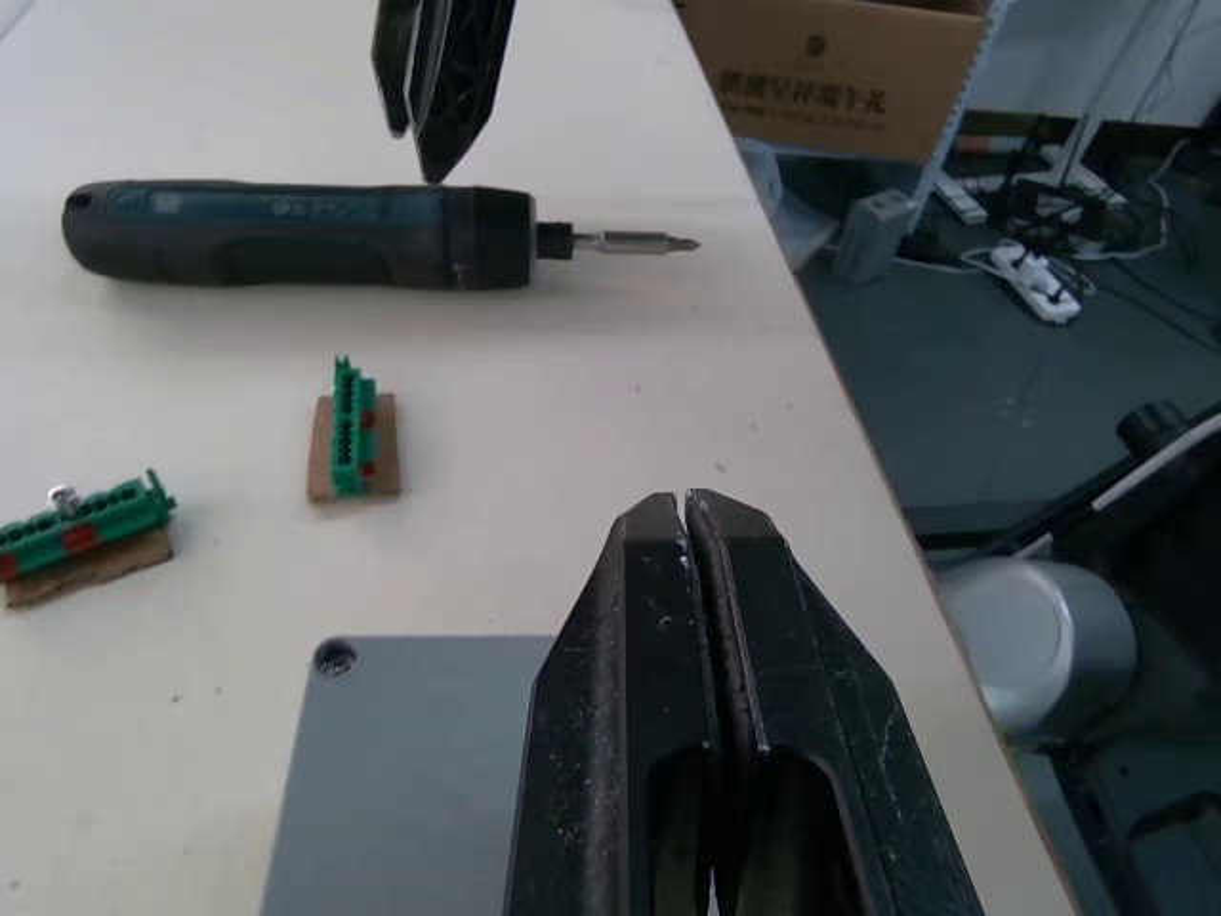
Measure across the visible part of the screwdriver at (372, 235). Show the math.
True size ≈ 25.1 cm
Edges: (63, 231), (693, 240)
Size in pixels = √((693 − 63)² + (240 − 231)²) = 630 px
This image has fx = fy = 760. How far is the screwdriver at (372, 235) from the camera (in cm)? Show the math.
Distance from the camera = focal length × true size / size in pixels = 760 × 25.1 / 630 = 30.3 cm
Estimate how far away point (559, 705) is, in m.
0.061
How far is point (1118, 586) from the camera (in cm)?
36.3
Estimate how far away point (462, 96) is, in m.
0.259
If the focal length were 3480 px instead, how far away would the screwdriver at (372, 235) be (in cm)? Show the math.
Distance from the camera = focal length × true size / size in pixels = 3480 × 25.1 / 630 = 138.6 cm
